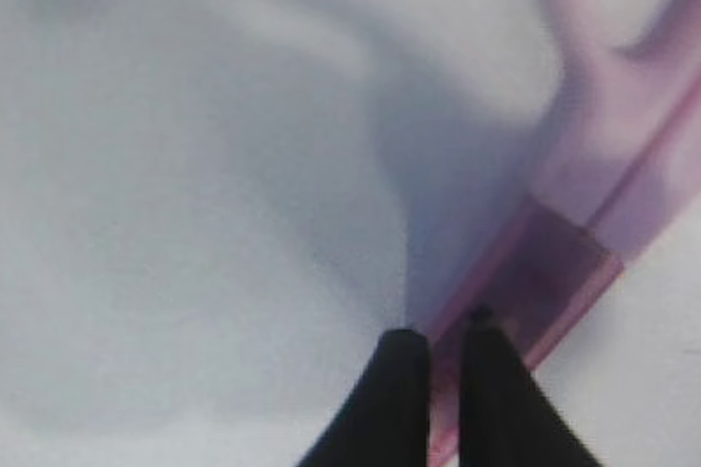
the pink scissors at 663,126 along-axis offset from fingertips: 2.2 centimetres
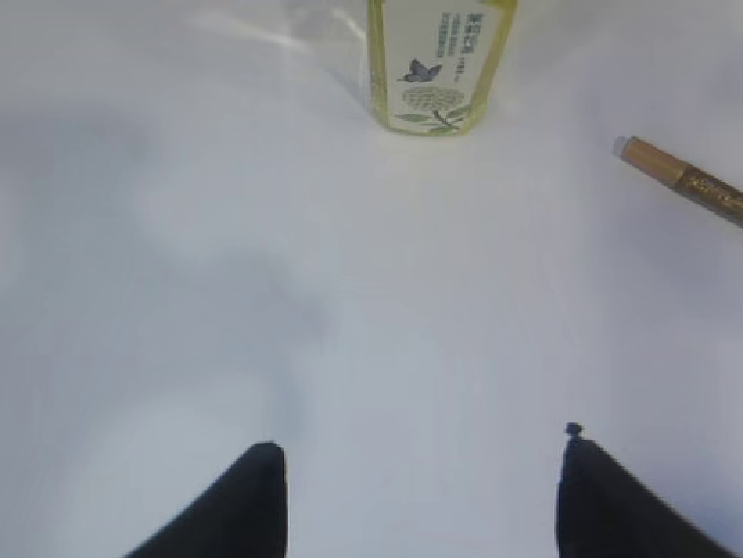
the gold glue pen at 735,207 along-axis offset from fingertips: 25.3 centimetres
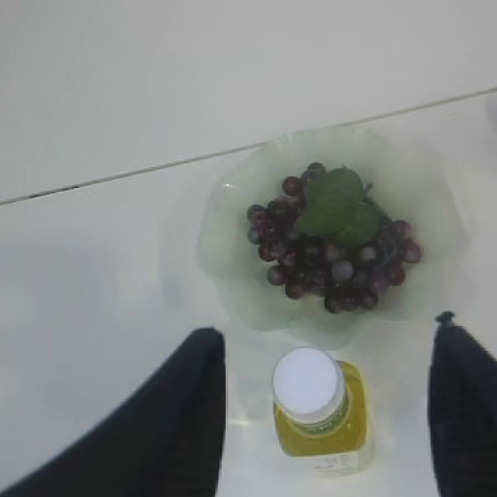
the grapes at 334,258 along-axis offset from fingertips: 40.6 centimetres
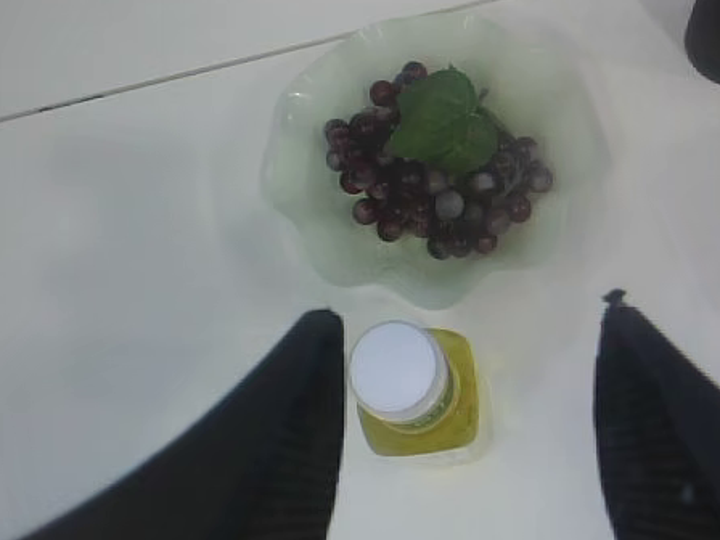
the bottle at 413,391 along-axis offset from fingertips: 17.1 centimetres
